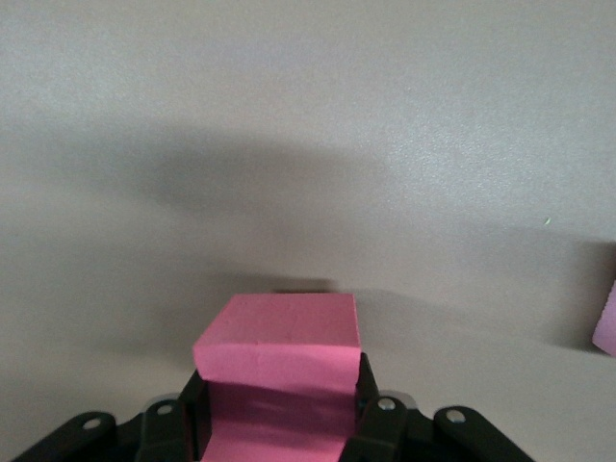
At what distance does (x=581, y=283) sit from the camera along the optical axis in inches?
7.77

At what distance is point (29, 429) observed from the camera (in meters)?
0.236

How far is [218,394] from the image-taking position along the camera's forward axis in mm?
131

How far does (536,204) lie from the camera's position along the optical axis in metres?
0.191

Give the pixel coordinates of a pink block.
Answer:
[606,318]

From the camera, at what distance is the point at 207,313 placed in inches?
8.42

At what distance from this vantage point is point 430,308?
8.07 inches

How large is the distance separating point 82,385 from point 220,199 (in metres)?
0.148

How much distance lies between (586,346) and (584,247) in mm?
56

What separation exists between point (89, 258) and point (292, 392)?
153 millimetres

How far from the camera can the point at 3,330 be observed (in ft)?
0.735

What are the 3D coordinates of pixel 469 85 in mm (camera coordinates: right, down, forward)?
(78, -73, 182)

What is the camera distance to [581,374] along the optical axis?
0.678 feet

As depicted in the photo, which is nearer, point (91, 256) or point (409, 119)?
point (409, 119)

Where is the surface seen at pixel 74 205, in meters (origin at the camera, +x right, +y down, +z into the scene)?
(-0.132, -0.015, 0.206)

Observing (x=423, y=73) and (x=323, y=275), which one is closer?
(x=423, y=73)

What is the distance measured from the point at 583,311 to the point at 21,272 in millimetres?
319
